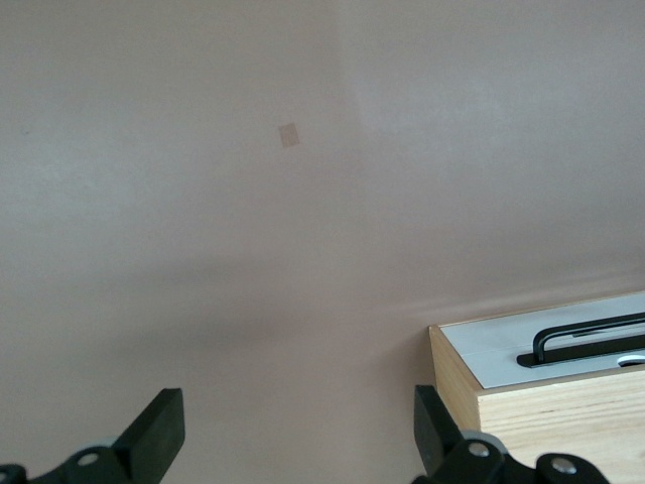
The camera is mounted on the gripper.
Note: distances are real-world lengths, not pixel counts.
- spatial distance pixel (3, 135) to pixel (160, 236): 259 millimetres.
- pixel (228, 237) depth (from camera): 569 millimetres.
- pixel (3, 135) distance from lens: 549 millimetres.
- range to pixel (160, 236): 570 millimetres.
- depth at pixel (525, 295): 578 millimetres.
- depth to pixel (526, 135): 539 millimetres.
